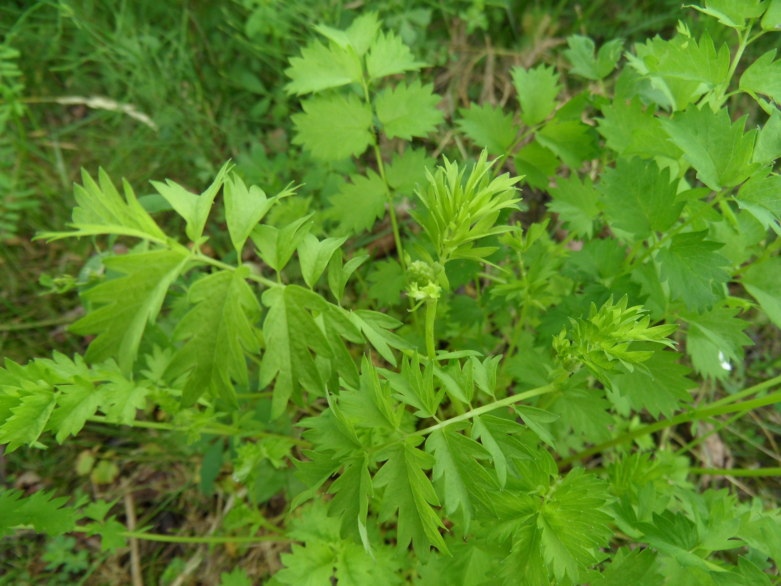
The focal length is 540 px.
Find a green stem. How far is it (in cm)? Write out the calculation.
Pixel: (489, 408)
Opposite edges: (409, 434), (556, 384)
Apparent size = sqrt((556 - 409)^2 + (434 - 384)^2) = 155 px
Real size ≈ 3.5 cm
Depth = focal length * real size / apparent size = 540 * 3.5 / 155 = 12.2 cm
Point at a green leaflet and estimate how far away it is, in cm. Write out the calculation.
Pixel: (216, 336)
Opposite edges: (193, 403), (237, 269)
Apparent size = sqrt((237 - 193)^2 + (403 - 269)^2) = 141 px
Real size ≈ 2.8 cm
Depth = focal length * real size / apparent size = 540 * 2.8 / 141 = 10.7 cm
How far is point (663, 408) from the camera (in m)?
0.15
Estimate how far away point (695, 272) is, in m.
0.14
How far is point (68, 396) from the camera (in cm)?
13.8
